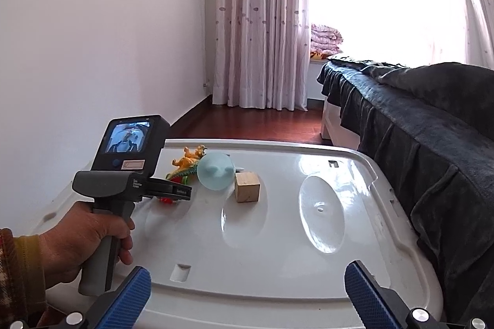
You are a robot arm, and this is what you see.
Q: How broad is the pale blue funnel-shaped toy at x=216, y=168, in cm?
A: 6.3
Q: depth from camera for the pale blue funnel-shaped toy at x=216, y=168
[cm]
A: 38.0
